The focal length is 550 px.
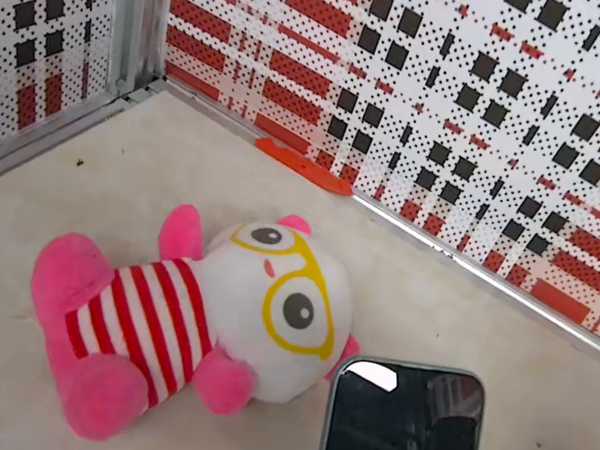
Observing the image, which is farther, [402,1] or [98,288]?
[402,1]

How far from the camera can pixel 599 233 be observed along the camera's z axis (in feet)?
1.72

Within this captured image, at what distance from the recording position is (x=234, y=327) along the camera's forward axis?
35.4cm

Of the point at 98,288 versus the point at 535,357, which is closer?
the point at 98,288

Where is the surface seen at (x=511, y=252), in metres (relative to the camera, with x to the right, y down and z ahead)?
(0.239, 0.029, 0.586)

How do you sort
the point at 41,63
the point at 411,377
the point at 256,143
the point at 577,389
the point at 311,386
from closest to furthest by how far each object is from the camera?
the point at 411,377
the point at 311,386
the point at 577,389
the point at 41,63
the point at 256,143

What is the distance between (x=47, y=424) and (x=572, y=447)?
387mm

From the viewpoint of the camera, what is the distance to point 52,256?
0.34m

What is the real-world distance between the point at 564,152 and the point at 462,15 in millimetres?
156

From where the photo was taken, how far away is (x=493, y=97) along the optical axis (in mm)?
507

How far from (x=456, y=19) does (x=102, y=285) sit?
14.02 inches

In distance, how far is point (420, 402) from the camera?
0.769ft

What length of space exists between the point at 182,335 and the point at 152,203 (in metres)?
0.18

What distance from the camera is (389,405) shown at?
0.23 m

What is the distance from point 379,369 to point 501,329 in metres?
0.32

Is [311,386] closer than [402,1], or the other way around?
[311,386]

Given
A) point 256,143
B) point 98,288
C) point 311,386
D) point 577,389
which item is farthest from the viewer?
point 256,143

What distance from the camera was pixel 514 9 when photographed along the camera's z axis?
458 mm

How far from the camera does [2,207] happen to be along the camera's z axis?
1.497ft

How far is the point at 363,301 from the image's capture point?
1.590 feet

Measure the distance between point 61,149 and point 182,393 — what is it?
23.7 cm

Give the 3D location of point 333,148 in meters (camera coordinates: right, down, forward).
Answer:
(0.043, -0.079, 0.623)

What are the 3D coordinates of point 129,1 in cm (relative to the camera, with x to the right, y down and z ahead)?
(-15.9, -20.5, 59.3)
